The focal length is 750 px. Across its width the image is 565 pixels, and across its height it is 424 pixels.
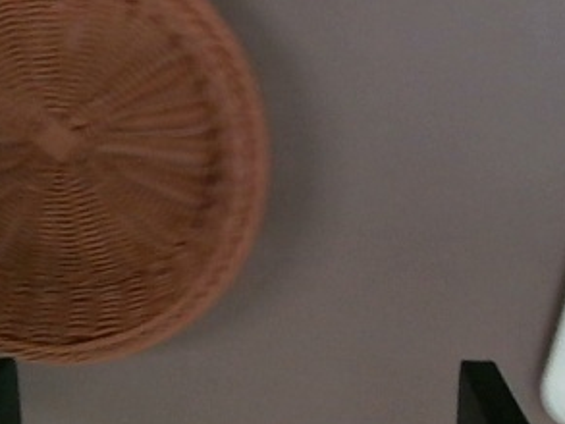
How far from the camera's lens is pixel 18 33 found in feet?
1.642

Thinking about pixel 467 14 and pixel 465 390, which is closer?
pixel 465 390

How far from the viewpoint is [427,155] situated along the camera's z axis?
20.13 inches

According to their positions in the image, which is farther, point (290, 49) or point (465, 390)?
point (290, 49)

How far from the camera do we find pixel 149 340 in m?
0.510

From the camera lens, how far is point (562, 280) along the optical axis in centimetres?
53.1

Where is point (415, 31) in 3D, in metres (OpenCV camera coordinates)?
(0.088, -0.120, 0.485)

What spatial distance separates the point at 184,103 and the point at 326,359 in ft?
0.713

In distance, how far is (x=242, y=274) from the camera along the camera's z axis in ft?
1.811

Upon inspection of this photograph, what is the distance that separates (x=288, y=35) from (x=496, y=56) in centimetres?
13.9

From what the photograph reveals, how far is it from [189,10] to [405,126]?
0.544 ft

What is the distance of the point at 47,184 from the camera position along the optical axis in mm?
530

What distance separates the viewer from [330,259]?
0.542 meters

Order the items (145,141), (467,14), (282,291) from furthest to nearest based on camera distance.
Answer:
1. (282,291)
2. (145,141)
3. (467,14)

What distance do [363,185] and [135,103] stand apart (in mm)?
166

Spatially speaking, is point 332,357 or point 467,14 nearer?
point 467,14

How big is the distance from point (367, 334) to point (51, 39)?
0.306m

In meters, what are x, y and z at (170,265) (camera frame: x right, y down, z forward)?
(-0.077, 0.036, 0.529)

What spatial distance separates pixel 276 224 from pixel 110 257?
120mm

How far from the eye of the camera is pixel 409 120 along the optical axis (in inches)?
19.88

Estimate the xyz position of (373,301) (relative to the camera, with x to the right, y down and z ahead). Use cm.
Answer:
(6.6, 6.4, 55.0)

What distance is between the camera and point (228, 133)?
48.6 cm

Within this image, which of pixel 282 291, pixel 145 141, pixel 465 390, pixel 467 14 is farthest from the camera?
pixel 282 291
